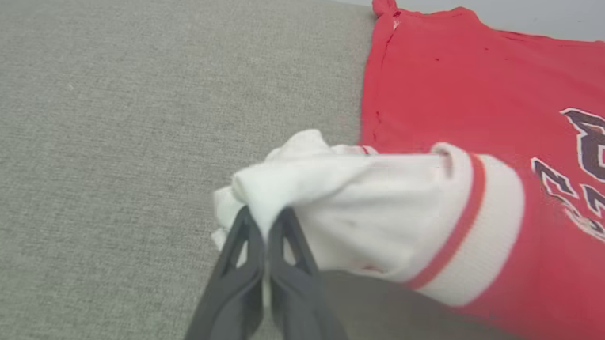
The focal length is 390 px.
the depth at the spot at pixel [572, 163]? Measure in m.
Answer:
0.246 m
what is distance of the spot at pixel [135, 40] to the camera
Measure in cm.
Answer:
28.6 cm
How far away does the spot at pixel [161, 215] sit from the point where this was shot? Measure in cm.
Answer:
17.9 cm
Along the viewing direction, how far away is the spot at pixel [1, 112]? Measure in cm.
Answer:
21.4 cm
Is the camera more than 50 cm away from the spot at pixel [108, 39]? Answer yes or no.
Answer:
no
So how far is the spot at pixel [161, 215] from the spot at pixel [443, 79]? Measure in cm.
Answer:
22.8 cm
